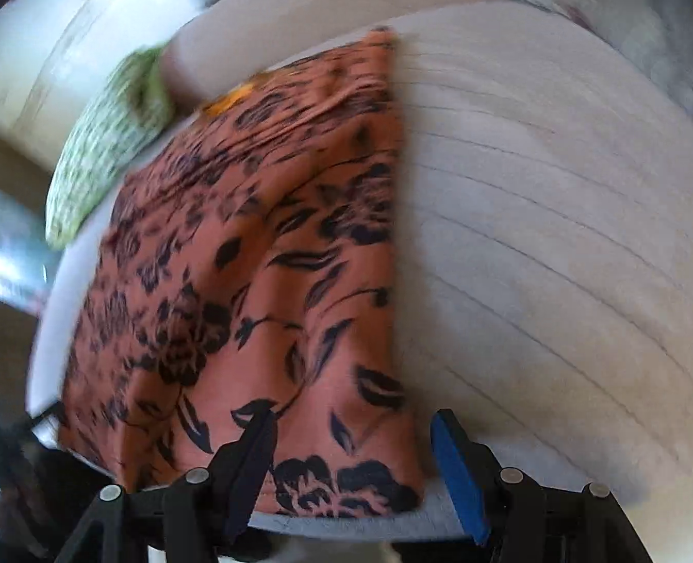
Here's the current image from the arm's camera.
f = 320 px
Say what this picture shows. A rust-orange cloth with a dark floral pattern is spread over a pale, quilted bed-like surface, with black gripper fingers in front.
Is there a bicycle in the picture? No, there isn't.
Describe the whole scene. A rust-orange fabric with dark flowers and leaves lies across a pale padded surface with stitched lines, hanging toward its near edge. A green and white patterned cushion sits at the upper left. Black gripper fingers reach in from the bottom of the view.
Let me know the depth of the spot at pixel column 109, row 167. 58.6 cm or so.
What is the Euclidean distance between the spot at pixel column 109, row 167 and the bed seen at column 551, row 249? Around 86.7 cm, point to point.
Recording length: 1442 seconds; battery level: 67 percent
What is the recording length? The recording length is 1442 seconds.
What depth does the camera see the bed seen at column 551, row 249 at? That's 14.9 cm.
